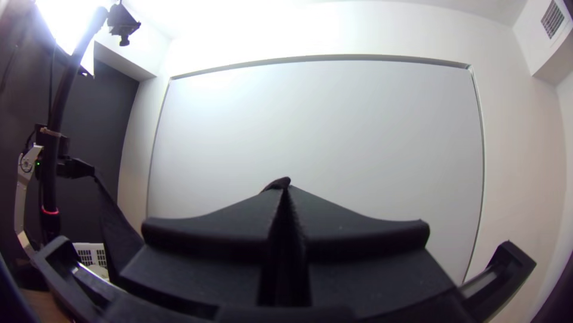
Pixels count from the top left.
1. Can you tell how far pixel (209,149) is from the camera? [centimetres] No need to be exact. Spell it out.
One hundred three centimetres
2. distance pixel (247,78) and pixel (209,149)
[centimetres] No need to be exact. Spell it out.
Forty-three centimetres
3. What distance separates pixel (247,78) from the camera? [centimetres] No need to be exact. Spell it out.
One hundred five centimetres
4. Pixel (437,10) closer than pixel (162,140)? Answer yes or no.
Yes
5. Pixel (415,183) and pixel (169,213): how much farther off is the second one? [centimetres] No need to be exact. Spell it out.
Thirty-seven centimetres
